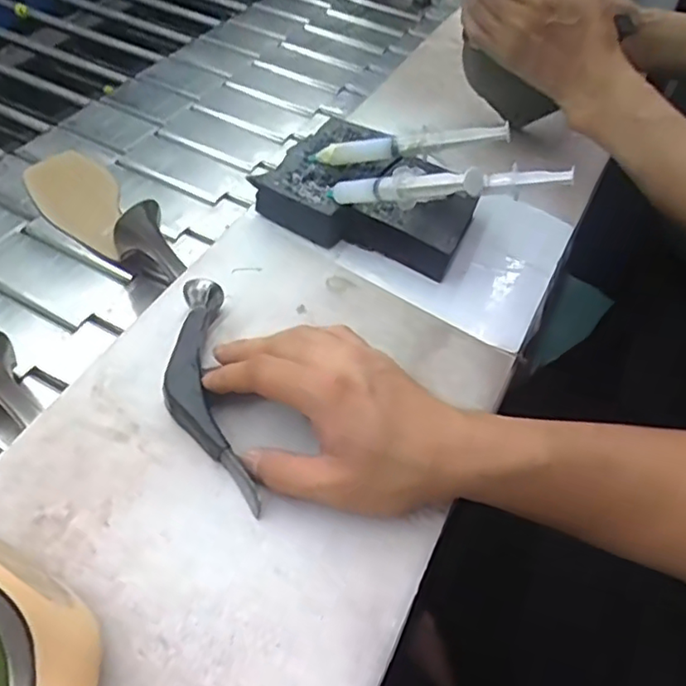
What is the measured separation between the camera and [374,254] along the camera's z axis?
1.653ft

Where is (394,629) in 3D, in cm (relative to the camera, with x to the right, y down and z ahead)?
(2.8, 15.2, 33.3)

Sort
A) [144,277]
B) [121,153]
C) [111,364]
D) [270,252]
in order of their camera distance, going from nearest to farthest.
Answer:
1. [111,364]
2. [270,252]
3. [144,277]
4. [121,153]

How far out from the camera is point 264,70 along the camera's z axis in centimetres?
79.6

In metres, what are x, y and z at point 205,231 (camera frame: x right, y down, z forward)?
(-0.130, -0.105, 0.589)

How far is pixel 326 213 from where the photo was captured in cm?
49.0

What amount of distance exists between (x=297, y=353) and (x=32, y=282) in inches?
11.89

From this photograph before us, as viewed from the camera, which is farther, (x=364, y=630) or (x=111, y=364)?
(x=111, y=364)

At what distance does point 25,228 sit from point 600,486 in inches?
20.92

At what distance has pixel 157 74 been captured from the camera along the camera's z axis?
0.784 m

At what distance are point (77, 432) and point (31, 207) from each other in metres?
0.312

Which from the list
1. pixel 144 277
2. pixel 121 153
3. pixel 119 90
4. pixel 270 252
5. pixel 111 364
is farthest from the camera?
pixel 119 90

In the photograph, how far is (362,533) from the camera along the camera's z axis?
0.359 meters

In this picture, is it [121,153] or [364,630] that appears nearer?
[364,630]

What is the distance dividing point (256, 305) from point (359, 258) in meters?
0.097

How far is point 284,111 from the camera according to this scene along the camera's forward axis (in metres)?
0.733

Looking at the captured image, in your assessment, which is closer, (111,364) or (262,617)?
(262,617)

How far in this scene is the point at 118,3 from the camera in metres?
1.001

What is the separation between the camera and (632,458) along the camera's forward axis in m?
0.354

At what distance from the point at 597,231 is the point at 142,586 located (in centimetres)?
63.3

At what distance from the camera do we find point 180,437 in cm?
38.7

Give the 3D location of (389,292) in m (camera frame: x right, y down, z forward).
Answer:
(0.037, -0.040, 0.495)

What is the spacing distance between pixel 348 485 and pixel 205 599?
0.097m
